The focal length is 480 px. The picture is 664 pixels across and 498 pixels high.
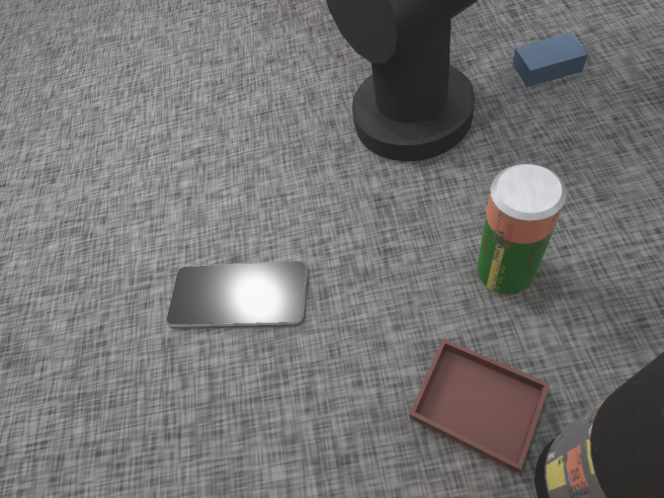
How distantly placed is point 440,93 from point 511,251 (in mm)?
220

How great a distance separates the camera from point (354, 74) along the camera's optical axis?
0.66 meters

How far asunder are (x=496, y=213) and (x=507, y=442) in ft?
0.61

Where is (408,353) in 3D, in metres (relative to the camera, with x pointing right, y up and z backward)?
(0.071, -0.097, -0.448)

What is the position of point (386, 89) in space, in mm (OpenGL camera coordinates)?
(59, 172, -518)

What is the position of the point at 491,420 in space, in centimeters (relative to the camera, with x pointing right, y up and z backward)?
(13.3, -14.3, -40.4)

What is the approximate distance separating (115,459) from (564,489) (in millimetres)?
379

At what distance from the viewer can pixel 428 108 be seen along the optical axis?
532mm

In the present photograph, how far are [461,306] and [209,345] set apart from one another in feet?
0.83

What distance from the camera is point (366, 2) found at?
41.6 centimetres

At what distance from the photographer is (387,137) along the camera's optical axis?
0.54 meters

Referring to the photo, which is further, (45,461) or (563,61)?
(563,61)

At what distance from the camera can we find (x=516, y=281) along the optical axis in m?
0.43

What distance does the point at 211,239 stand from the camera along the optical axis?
55.6 centimetres

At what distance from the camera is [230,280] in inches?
20.20

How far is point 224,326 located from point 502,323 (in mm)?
272

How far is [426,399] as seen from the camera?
0.42 m

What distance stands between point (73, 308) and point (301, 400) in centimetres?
29.4

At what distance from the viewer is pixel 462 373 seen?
428 mm
